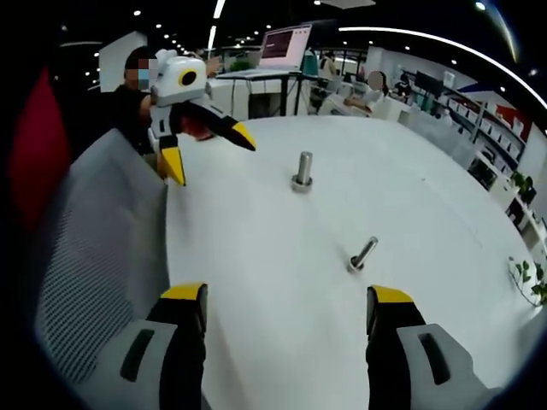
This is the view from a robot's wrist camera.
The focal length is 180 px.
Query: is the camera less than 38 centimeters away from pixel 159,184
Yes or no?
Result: yes
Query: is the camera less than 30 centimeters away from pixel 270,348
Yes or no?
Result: yes
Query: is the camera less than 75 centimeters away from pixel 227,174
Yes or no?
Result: yes
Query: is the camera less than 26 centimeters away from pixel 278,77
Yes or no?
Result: no
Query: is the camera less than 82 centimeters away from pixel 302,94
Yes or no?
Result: no
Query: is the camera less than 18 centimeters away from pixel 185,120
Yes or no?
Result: no
